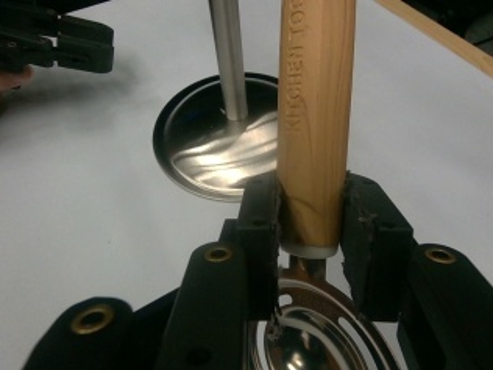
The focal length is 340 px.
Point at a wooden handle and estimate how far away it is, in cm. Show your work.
Pixel: (315, 19)
Edges: (279, 127), (346, 130)
Apparent size = √((346 − 279)² + (130 − 127)²) = 67 px
True size ≈ 1.9 cm
Distance = focal length × true size / apparent size = 340 × 1.9 / 67 = 9.6 cm
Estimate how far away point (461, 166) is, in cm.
28.3
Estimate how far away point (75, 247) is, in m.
0.240
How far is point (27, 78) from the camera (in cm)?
25.9
